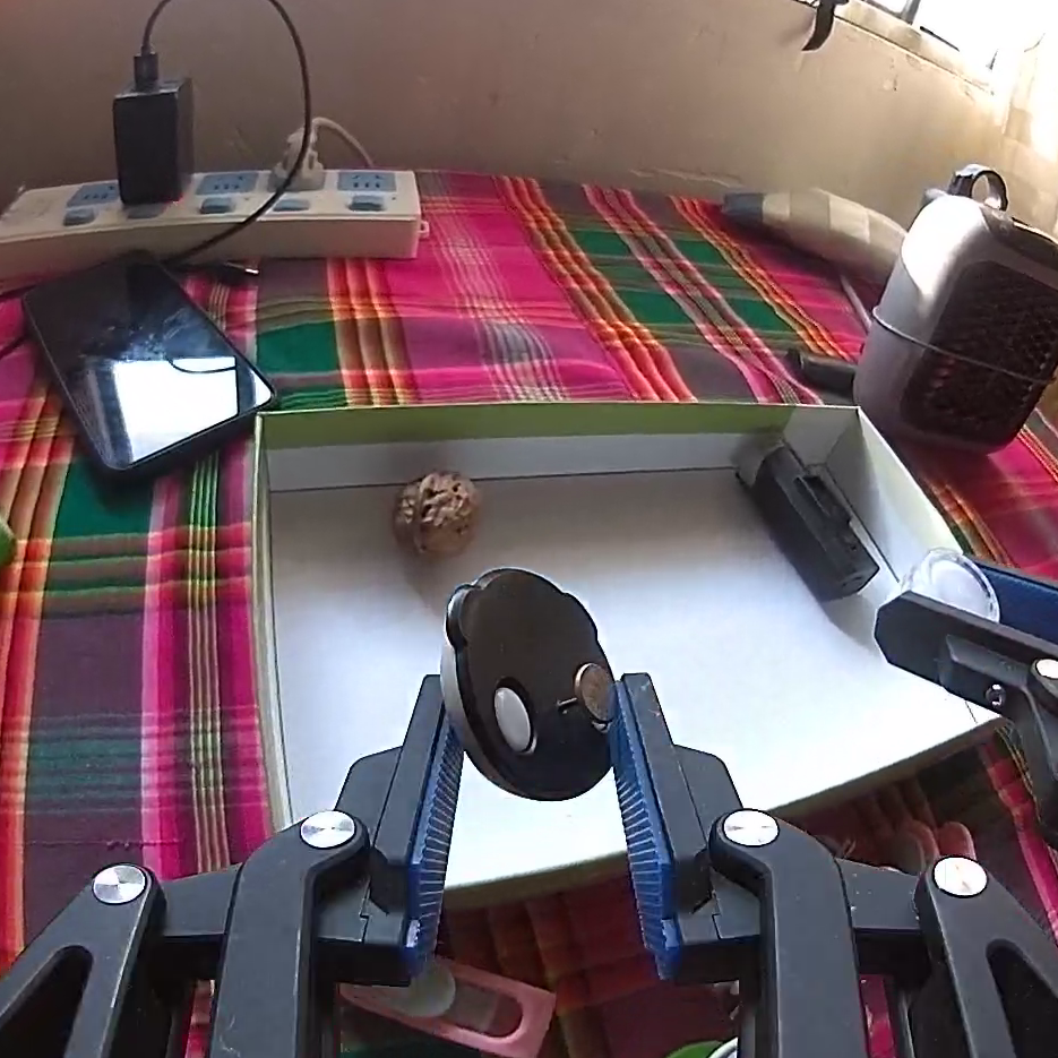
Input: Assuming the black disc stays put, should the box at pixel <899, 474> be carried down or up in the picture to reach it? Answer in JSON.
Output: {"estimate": "down"}
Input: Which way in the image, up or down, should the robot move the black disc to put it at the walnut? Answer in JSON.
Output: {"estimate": "up"}
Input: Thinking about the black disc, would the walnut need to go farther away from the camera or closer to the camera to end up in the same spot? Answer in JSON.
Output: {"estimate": "closer"}
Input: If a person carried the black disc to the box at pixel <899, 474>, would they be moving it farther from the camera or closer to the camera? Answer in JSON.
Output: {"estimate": "farther"}
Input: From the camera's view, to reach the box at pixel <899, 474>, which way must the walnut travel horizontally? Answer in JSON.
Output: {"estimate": "right"}
